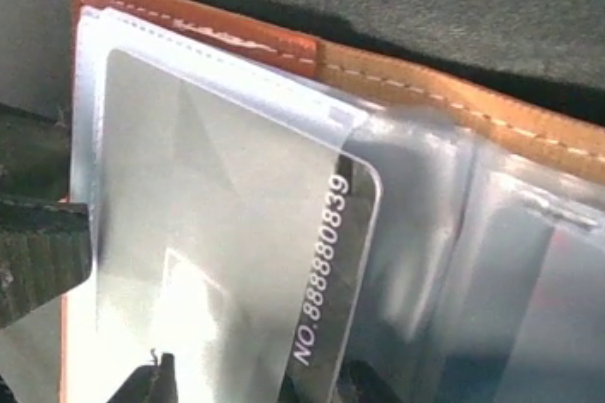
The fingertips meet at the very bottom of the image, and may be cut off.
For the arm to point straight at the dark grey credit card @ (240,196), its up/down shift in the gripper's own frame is 0.028 m up.
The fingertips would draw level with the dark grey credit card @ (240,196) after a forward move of 0.008 m.
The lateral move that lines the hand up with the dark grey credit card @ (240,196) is 0.002 m to the left.
